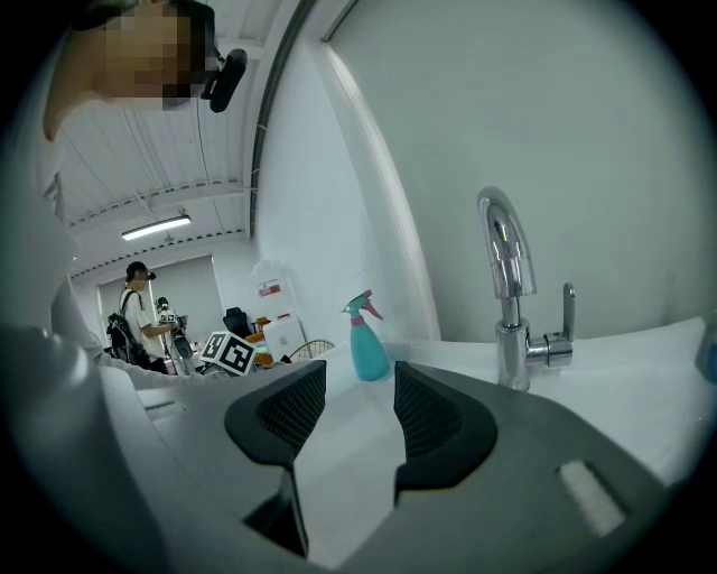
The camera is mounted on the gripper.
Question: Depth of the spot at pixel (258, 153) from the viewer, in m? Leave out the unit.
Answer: 1.55

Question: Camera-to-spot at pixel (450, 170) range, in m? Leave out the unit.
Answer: 0.36

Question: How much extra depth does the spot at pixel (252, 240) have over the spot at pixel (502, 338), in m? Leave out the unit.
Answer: 3.38

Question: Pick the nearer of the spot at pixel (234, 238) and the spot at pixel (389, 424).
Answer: spot at pixel (389, 424)

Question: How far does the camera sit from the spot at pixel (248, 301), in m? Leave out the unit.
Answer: 3.34

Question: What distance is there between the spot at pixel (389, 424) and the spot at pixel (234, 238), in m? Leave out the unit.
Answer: 4.50

